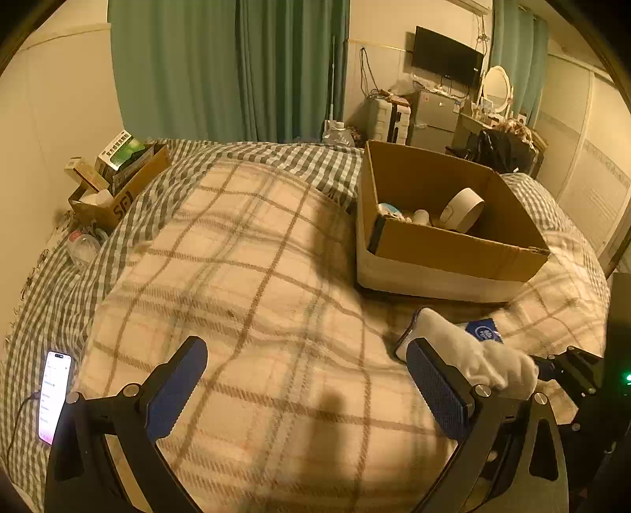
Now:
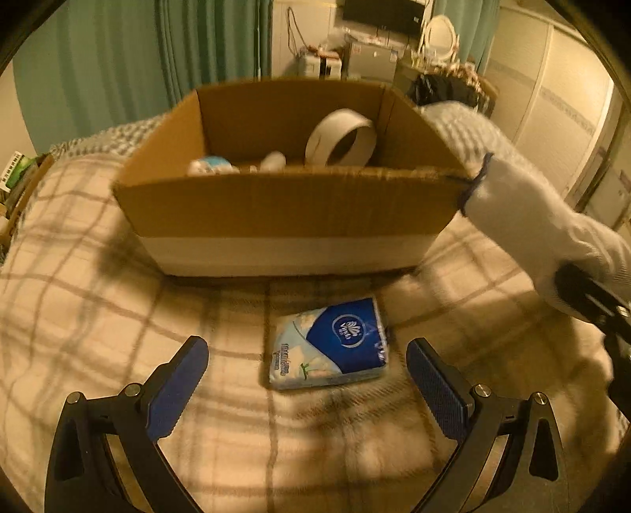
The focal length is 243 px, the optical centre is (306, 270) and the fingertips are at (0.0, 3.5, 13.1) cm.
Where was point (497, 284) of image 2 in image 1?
[553, 315]
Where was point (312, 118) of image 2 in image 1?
[444, 188]
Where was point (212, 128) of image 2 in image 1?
[379, 181]
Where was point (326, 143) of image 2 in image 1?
[458, 212]
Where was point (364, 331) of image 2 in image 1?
[492, 336]
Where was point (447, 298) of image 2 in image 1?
[526, 321]
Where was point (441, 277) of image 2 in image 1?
[522, 309]
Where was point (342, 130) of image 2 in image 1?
[470, 204]
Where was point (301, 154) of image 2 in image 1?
[435, 214]
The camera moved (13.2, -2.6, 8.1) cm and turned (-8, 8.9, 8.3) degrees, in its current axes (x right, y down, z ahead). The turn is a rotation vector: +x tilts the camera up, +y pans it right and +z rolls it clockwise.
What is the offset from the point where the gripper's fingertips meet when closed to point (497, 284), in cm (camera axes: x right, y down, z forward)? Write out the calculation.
Match in image 1: (553, 315)
Lens distortion: too large to triangulate
Depth by eye ~ 14.6 cm
Right of the camera ~ 15.0 cm
Down from the camera ~ 1.1 cm
From the fingertips = (right, down, depth) - fingertips = (15.0, 1.1, 14.6) - (0.0, 3.5, 13.1) = (15.0, -2.4, 1.5) cm
Would closing now pinch that exact spot? no
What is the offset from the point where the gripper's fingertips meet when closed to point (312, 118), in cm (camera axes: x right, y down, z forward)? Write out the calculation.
Match in image 1: (444, 188)
Lens distortion: too large to triangulate
Depth by eye ~ 24.1 cm
Right of the camera ~ 0.8 cm
Down from the camera ~ -17.4 cm
From the fingertips = (right, down, depth) - fingertips = (0.8, -17.4, 24.1) - (0.0, 3.5, 13.1) = (0.8, -20.9, 11.0) cm
Would closing now pinch that exact spot? no
